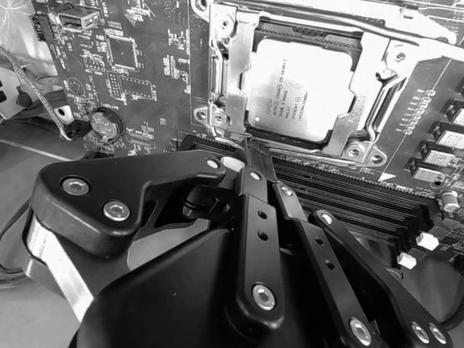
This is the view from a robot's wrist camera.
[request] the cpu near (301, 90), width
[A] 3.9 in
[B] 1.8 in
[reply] B
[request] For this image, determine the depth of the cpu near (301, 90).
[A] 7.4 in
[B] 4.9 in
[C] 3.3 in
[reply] B
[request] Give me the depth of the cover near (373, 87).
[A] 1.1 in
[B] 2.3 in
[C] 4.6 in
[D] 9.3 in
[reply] C
